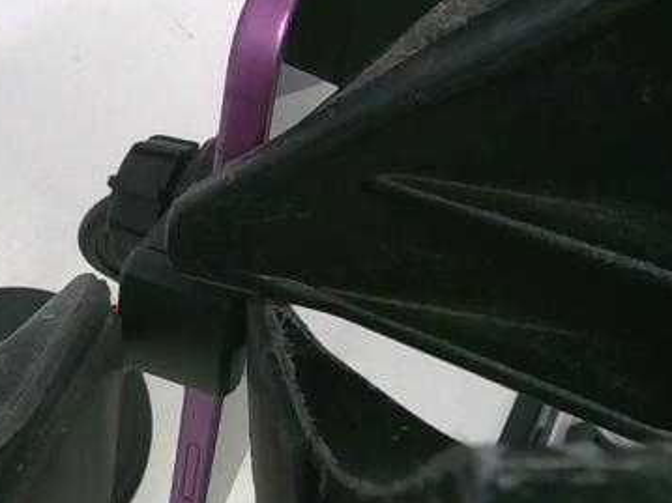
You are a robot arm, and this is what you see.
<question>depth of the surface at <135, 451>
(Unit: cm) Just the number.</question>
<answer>35.1</answer>
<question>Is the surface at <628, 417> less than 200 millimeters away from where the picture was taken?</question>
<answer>yes</answer>
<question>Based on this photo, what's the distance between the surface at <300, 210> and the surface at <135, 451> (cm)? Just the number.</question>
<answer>26.3</answer>
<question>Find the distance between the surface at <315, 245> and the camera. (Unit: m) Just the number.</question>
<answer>0.123</answer>
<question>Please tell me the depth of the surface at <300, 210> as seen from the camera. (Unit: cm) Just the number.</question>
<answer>12.0</answer>
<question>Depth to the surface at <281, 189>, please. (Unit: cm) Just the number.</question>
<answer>11.9</answer>
